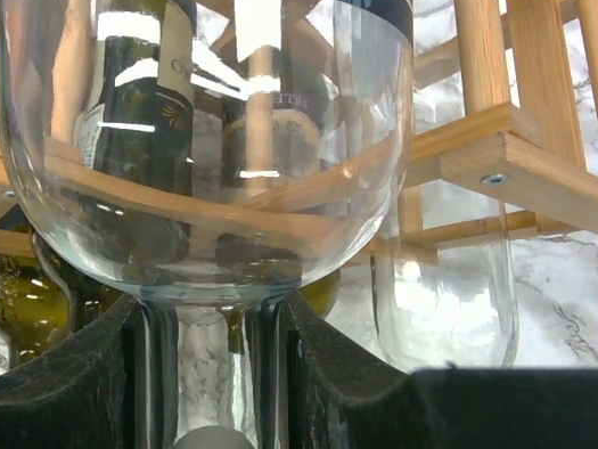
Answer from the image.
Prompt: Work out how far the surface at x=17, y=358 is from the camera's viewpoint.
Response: About 27.9 cm.

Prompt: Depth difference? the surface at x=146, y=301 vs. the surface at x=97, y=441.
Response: About 3.8 cm.

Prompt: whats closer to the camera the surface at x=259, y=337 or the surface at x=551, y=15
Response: The surface at x=259, y=337.

